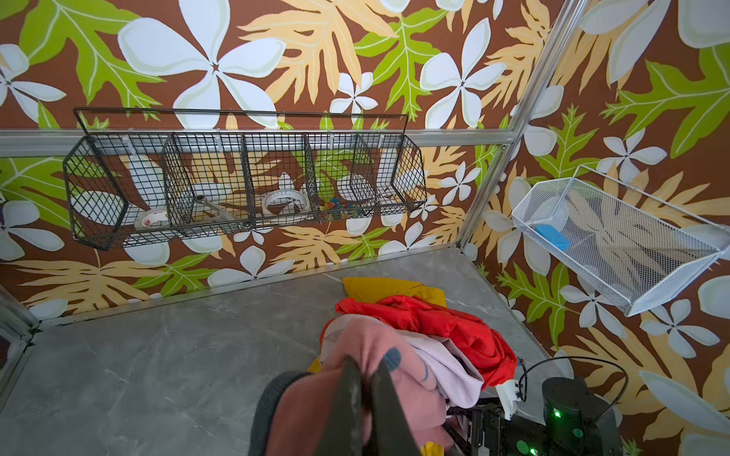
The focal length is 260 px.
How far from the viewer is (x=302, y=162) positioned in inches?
22.58

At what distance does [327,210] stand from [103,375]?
54.2cm

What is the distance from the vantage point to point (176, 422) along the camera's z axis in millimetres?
472

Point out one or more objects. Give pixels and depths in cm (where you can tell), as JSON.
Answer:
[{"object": "long basket", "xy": [244, 178]}, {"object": "side basket", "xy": [632, 244], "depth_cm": 51.6}, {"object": "pink cloth", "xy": [357, 335]}]

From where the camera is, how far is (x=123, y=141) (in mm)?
416

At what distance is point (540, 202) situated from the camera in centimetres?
61.8

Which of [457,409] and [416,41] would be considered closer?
[457,409]

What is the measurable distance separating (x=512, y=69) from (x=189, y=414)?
38.53 inches

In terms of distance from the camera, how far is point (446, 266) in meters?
0.861

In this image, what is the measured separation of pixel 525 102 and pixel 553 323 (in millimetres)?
562

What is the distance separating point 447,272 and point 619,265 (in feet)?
1.337

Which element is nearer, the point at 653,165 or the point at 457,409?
the point at 457,409

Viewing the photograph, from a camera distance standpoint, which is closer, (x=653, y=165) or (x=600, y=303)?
(x=653, y=165)

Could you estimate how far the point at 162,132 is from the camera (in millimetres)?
434

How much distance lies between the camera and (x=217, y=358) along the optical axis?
0.560 m

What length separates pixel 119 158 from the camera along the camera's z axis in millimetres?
445

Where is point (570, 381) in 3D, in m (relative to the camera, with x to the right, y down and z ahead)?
(0.287, 0.204, 0.355)

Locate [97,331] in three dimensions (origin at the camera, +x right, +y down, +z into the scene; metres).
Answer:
(-0.593, 0.221, 0.568)
